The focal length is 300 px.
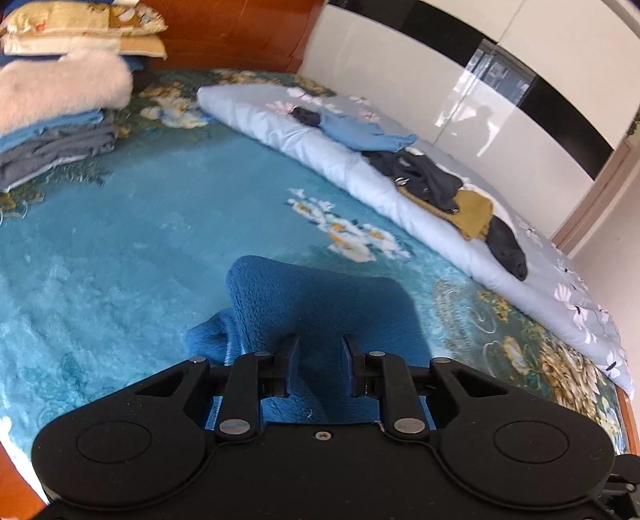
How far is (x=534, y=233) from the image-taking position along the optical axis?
1.229 meters

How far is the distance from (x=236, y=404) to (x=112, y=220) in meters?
0.321

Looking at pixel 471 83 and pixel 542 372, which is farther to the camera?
pixel 471 83

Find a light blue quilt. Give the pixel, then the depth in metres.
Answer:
(353, 165), 0.589 metres

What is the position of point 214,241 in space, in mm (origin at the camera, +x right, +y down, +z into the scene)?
(-132, -31, 338)

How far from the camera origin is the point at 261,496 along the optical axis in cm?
4.0

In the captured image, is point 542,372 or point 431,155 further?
point 431,155

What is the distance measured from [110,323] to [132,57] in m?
0.619

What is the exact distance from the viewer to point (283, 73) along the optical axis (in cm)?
132.6

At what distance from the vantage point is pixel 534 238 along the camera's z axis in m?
1.139

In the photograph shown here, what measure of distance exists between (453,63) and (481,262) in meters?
1.524

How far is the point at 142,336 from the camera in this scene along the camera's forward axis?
0.701 ft

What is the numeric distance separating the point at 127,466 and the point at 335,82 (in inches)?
80.92

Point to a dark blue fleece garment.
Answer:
(320,308)

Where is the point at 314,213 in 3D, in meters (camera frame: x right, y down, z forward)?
(-0.018, -0.089, 0.488)

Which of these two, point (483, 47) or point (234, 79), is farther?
point (483, 47)

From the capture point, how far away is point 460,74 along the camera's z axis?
4.545ft

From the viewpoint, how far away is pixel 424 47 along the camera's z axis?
137.6 cm

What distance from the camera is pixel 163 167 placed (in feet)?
1.303
